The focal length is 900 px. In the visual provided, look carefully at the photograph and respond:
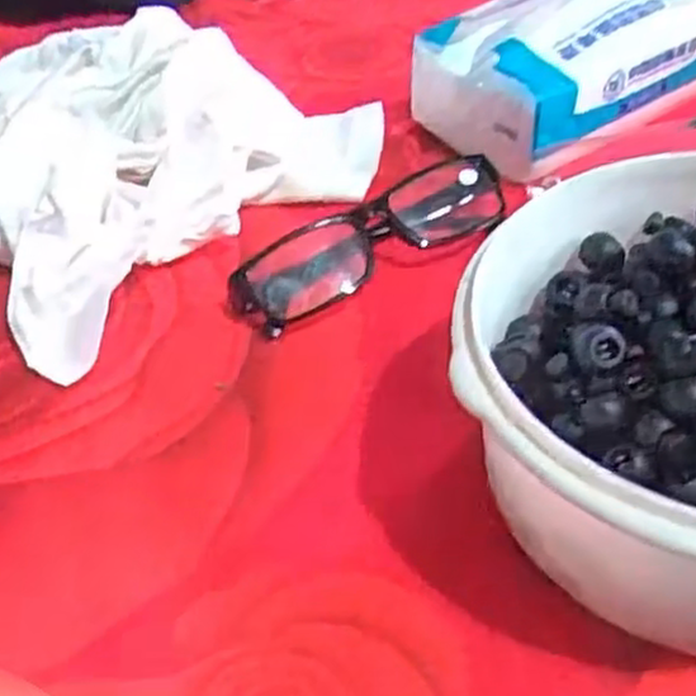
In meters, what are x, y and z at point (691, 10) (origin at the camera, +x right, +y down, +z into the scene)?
(0.171, -0.168, 0.458)

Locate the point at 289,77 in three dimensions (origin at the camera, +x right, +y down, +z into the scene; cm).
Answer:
(-3.6, -16.5, 54.8)

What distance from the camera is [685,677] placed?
0.26 meters

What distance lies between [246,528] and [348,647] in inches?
2.26

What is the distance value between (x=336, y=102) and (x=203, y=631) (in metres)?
0.34

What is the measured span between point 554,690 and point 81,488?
0.17 metres

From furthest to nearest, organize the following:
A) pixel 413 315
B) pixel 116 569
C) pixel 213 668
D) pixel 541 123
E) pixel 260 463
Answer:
1. pixel 541 123
2. pixel 413 315
3. pixel 260 463
4. pixel 116 569
5. pixel 213 668

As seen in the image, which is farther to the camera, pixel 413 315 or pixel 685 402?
pixel 413 315

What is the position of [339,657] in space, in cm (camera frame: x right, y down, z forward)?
(-0.3, 9.5, 27.9)

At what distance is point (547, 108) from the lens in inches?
16.56

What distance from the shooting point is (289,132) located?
0.48 m

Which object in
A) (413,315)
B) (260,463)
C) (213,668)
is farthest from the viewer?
(413,315)

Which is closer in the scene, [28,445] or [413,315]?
[28,445]

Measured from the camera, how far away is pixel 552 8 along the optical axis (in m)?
0.45

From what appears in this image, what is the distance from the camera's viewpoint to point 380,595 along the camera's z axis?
0.29 metres

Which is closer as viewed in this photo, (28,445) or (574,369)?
(574,369)

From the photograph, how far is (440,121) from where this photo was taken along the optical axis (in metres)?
0.47

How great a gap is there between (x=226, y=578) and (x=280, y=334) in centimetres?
11.5

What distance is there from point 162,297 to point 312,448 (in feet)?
0.38

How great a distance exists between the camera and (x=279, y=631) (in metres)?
0.29

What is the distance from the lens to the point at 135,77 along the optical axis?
1.516 ft

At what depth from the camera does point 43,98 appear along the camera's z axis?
46.8 centimetres
